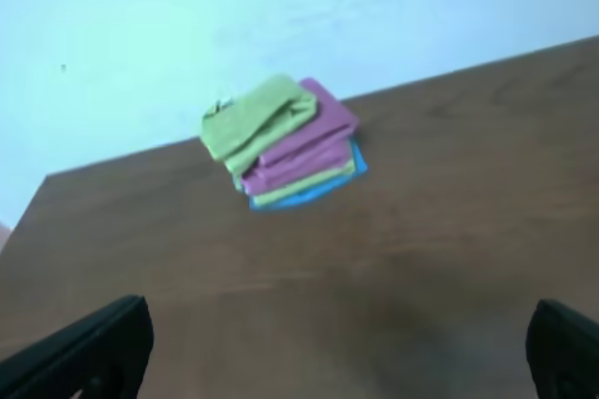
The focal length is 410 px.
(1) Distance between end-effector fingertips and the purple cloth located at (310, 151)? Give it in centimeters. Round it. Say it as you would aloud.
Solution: Forty-five centimetres
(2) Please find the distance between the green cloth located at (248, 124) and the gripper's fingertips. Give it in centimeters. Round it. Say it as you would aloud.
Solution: Forty-four centimetres
